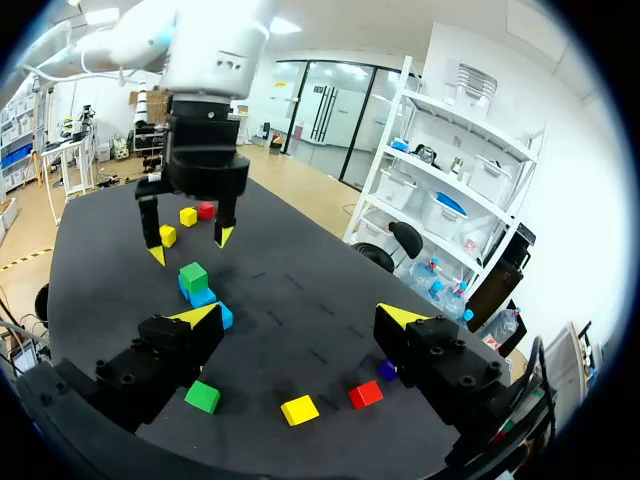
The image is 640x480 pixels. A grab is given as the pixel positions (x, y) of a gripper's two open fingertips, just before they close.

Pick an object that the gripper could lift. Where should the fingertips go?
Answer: [[353, 376], [371, 417]]

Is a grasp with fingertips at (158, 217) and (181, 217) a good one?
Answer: No

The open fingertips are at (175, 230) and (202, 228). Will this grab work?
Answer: No

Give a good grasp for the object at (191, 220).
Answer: [[176, 220], [200, 219]]

